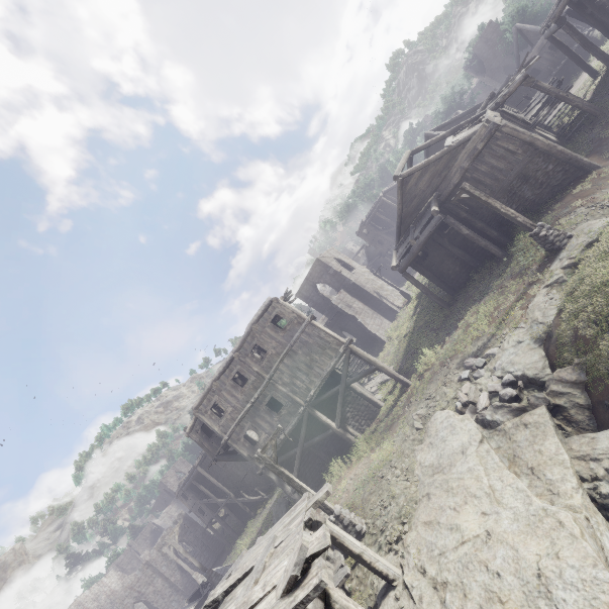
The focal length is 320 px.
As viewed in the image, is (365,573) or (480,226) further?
(480,226)

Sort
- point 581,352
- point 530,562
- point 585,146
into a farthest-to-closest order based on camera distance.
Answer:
point 585,146 → point 581,352 → point 530,562

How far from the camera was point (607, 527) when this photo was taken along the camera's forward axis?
6.37 metres

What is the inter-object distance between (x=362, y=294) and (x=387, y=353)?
28.9 feet

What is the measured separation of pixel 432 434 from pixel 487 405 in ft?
8.45

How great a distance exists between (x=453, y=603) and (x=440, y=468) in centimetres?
465

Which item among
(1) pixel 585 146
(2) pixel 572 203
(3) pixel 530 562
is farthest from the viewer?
(1) pixel 585 146

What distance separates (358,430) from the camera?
21.5 metres

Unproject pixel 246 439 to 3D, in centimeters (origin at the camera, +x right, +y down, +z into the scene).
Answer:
(-362, 852, 2001)

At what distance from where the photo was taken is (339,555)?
424 inches

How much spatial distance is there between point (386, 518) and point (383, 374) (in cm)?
1579

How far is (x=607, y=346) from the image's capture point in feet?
27.5

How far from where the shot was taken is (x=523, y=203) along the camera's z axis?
19023mm

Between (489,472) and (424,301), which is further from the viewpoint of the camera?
(424,301)

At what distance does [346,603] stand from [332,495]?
11733mm

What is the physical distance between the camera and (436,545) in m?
8.12

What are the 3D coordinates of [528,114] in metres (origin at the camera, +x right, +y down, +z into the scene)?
(17.64, -14.91, 26.16)

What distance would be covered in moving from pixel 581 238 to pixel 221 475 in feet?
140

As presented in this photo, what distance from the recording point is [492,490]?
805 centimetres

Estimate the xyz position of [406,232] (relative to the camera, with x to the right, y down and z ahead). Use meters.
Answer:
(7.18, -5.02, 23.05)

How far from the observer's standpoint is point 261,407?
65.8ft

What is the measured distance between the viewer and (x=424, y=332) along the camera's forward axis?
22860 mm

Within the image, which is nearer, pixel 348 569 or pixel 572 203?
pixel 348 569
